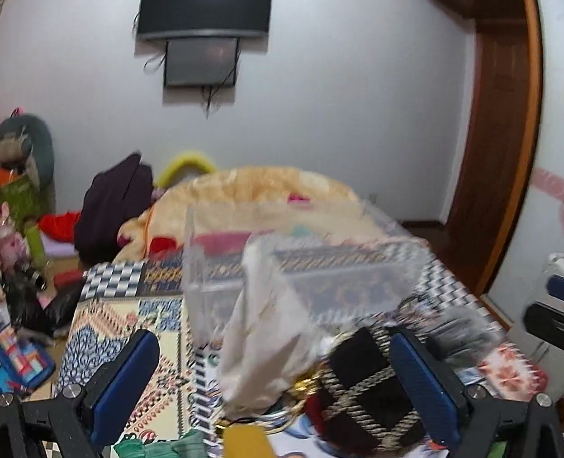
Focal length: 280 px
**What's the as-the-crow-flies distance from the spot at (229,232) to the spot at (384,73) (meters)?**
1.836 meters

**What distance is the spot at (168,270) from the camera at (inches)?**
13.6 inches

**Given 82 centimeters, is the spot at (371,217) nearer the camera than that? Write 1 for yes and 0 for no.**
1

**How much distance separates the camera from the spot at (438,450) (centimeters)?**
14.4 centimeters

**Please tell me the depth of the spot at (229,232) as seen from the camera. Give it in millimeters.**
365 millimeters

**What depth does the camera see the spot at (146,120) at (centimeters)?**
137.9 centimeters

